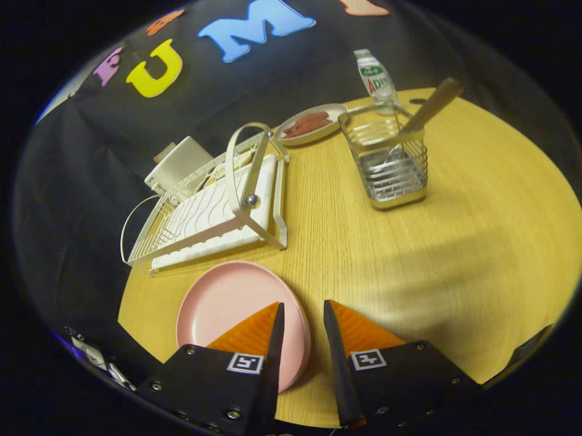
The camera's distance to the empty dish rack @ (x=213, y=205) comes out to forty-two centimetres.
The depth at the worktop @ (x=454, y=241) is thirteen centimetres.
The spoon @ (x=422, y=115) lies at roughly ten centimetres from the camera.
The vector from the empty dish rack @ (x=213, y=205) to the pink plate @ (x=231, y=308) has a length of twenty-eight centimetres.
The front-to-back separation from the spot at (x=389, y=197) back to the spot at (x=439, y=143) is four centimetres.
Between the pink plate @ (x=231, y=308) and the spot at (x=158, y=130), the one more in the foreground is the pink plate @ (x=231, y=308).
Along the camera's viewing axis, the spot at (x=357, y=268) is seventeen centimetres out.
